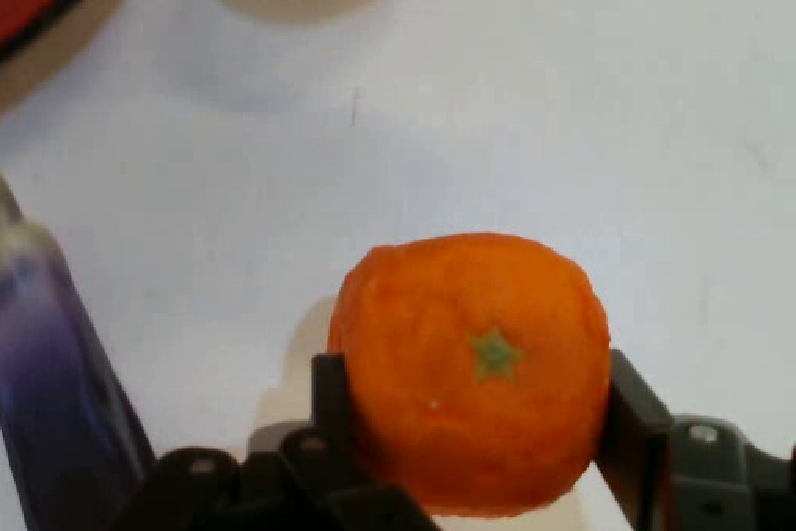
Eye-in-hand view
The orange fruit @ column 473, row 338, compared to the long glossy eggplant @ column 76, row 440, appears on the right side in the image.
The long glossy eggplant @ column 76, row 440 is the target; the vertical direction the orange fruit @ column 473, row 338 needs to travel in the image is down.
